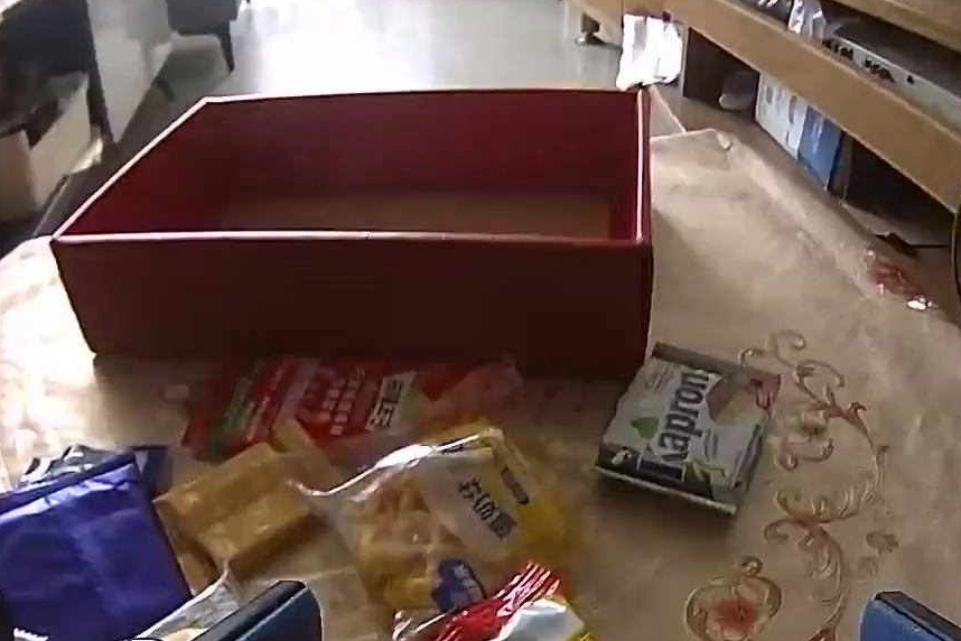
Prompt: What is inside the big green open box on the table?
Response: The box is dark red, and it looks empty.

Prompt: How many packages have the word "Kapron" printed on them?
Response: There is one package with that word.

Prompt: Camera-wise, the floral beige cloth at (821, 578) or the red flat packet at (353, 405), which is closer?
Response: The floral beige cloth.

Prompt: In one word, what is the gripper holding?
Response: Nothing

